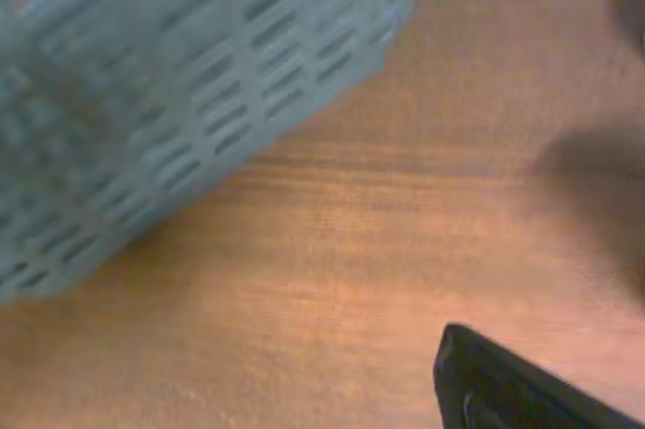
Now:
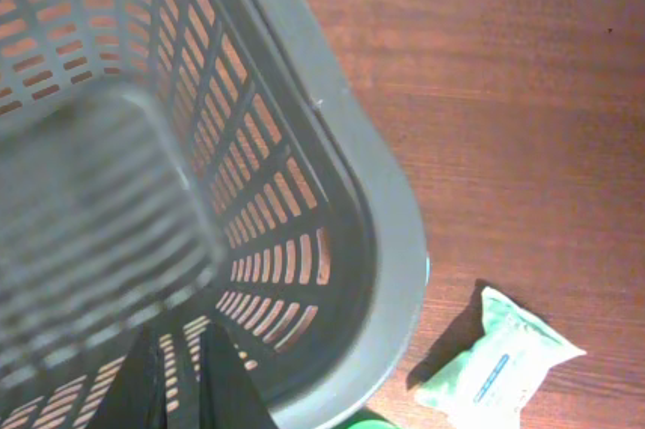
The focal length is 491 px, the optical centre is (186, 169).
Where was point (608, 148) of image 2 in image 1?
out of view
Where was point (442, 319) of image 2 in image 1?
out of view
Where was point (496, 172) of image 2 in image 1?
out of view
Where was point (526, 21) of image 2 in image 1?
out of view
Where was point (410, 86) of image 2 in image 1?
out of view
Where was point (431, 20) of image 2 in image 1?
out of view
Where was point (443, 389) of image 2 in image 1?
out of view
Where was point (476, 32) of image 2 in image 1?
out of view
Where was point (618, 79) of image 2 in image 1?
out of view
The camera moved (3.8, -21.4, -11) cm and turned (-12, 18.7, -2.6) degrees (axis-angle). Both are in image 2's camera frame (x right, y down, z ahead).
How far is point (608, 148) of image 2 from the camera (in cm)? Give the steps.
Match in image 1: out of view, so can't triangulate
Depth by eye ≈ 48.5 cm
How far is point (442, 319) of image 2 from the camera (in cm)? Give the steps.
Match in image 1: out of view, so can't triangulate
Depth by eye ≈ 44.0 cm
